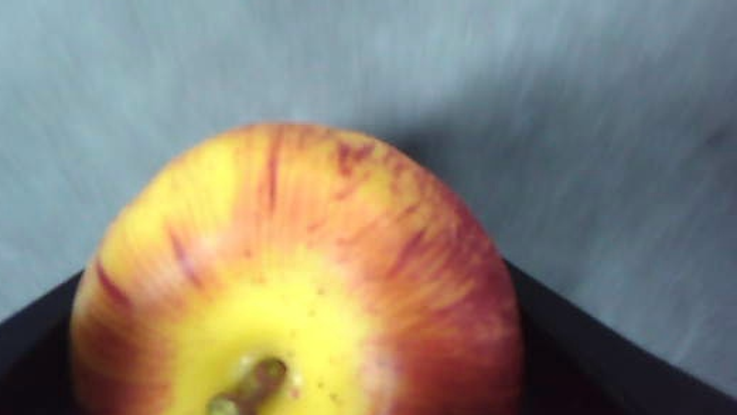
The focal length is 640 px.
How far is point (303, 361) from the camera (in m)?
0.082
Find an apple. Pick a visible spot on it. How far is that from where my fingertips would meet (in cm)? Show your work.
Where the fingertips would meet: pixel (300, 276), depth ~ 12.3 cm
Apple: pixel (299, 300), depth ~ 8.2 cm
Ahead = object depth - fingertip depth = 8.2 - 12.3 = -4.1 cm
Right of the fingertips ~ -0.1 cm
Down from the fingertips ~ -0.7 cm
Straight-line distance = sqrt(ahead**2 + right**2 + down**2) = sqrt((-4.1)**2 + (-0.1)**2 + (-0.7)**2) = 4.2 cm
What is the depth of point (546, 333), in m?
0.091
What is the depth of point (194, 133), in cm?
24.4
